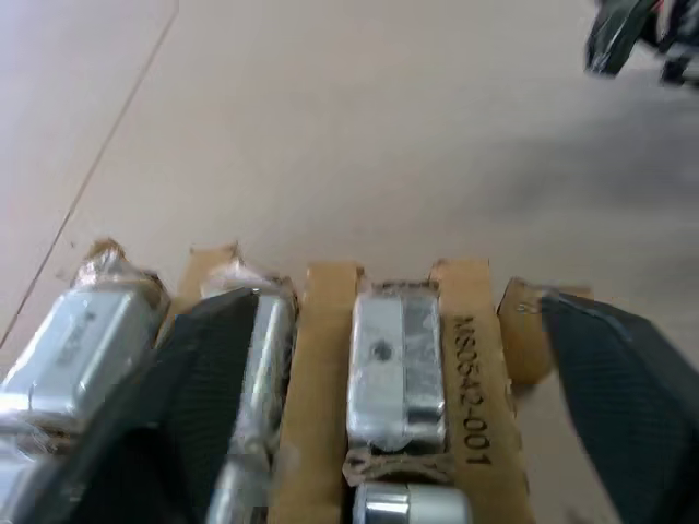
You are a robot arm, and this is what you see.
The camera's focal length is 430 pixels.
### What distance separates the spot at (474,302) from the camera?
137 millimeters, roughly.

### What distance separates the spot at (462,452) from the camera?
109 millimeters, roughly.

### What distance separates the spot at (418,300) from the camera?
122 millimeters, roughly.

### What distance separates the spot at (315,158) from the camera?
237 millimeters, roughly.

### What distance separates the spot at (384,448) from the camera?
103 millimeters, roughly.

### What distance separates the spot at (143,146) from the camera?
255 millimeters, roughly.

